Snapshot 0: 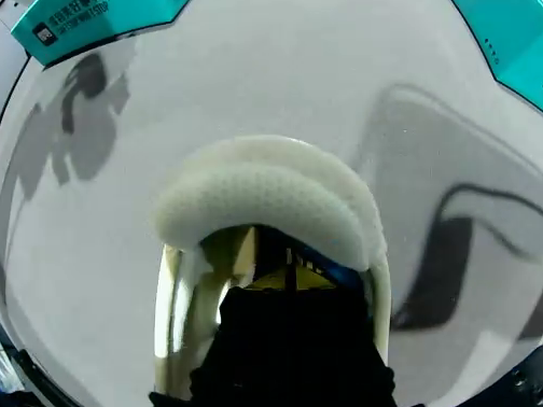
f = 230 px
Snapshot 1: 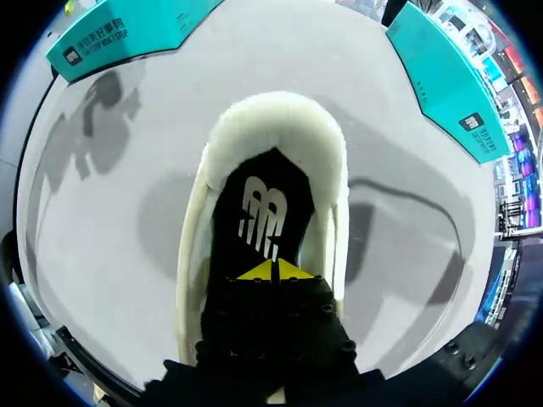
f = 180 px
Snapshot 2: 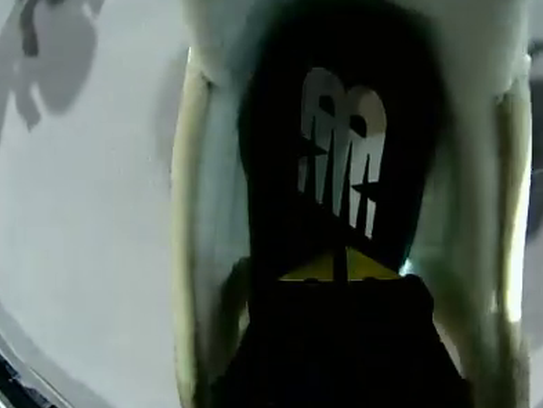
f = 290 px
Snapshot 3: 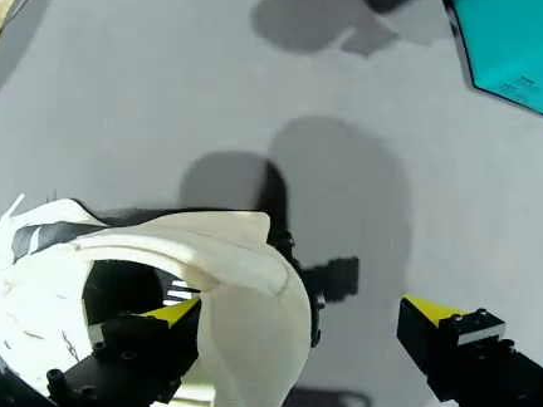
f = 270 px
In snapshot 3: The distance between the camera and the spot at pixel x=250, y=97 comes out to 17.2 cm.
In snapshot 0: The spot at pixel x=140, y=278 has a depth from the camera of 15.2 cm.
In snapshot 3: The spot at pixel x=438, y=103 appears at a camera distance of 17.3 cm.
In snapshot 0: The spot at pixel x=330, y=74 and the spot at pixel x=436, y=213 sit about 14.0 cm from each other.
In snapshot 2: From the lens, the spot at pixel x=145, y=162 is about 15.4 cm away.
